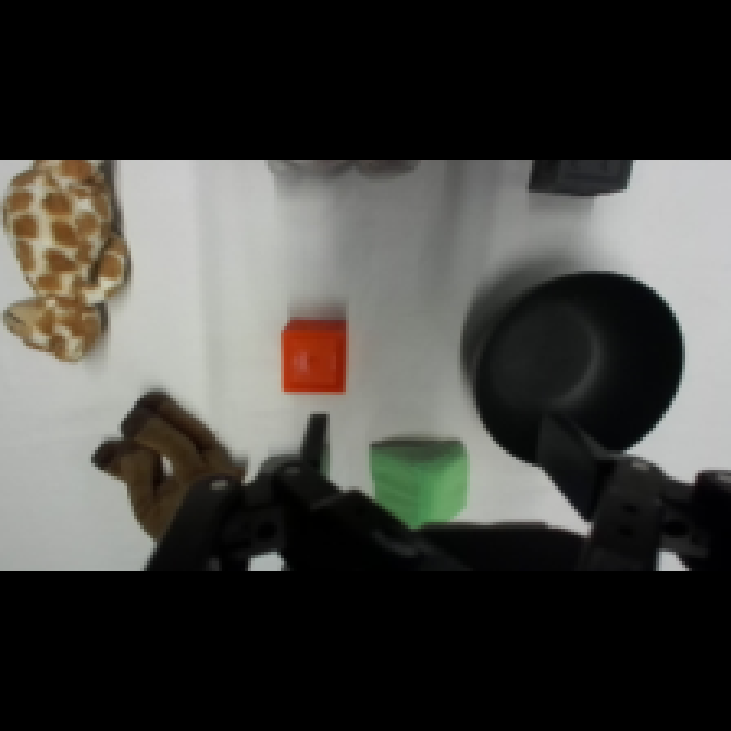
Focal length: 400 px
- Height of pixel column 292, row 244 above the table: 0.000 meters
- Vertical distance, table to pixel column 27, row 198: 0.051 meters
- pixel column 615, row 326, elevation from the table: 0.022 meters
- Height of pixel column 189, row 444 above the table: 0.031 meters
